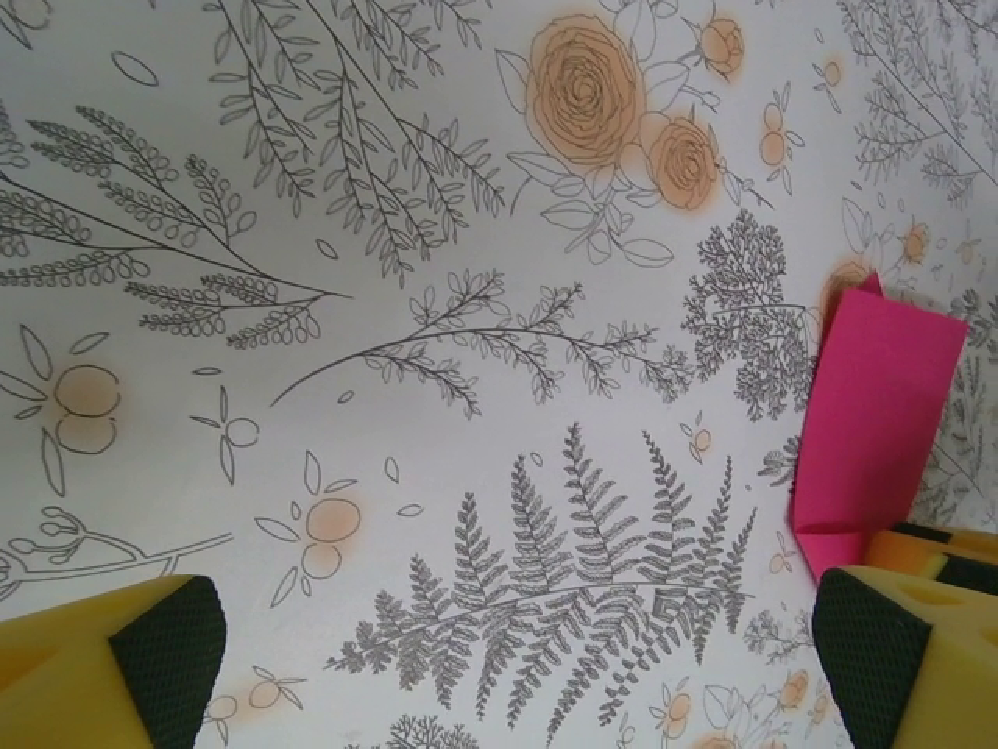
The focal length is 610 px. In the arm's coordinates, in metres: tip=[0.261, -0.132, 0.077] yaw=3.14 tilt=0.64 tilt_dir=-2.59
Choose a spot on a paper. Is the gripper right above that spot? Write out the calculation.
Paper: at (892, 351)
Going straight down, the gripper lands at: (371, 488)
Error right in the image ≈ 0.226 m
Error up in the image ≈ 0.019 m
Image right, in the arm's axes = (cos(yaw), sin(yaw)) = (cos(3.14), sin(3.14)) = (-1.000, 0.002)
Image up, in the arm's axes = (-sin(yaw), cos(yaw)) = (-0.002, -1.000)
Move = error right × image right + error up × image up = 0.226 × (-1.000, 0.002) + 0.019 × (-0.002, -1.000) = (-0.226, -0.019) m
New position = tip + move = (0.261, -0.132) + (-0.226, -0.019) = (0.035, -0.151) m
Distance to move = √((-0.226)² + (-0.019)²) = 0.227 m
Lined up (within 0.02 m)? 0.227 ≥ 0.02, so no
